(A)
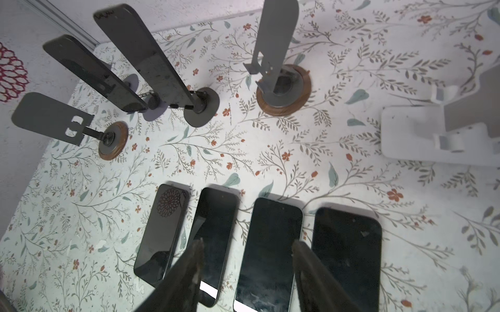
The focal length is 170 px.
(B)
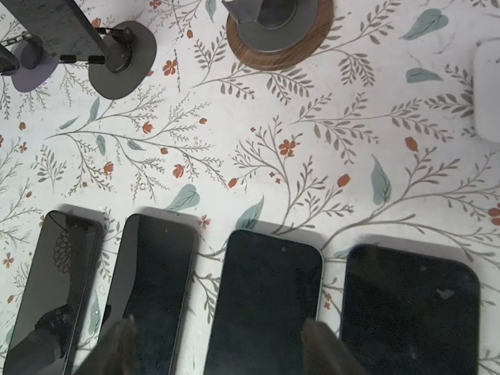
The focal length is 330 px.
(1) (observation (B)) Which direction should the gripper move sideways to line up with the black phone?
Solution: Left.
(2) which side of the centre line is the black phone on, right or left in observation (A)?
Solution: Left.
